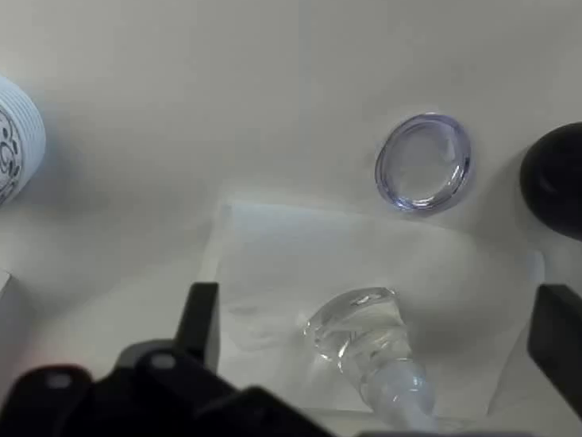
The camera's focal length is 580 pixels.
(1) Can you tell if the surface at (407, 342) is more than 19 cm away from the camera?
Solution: yes
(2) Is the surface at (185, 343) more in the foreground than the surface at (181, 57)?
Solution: yes
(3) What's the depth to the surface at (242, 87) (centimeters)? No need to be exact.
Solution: 43 cm
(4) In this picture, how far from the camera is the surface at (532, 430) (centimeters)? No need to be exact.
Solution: 59 cm
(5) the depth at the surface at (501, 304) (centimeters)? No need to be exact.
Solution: 53 cm
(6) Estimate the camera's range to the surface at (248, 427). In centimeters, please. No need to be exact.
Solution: 9 cm
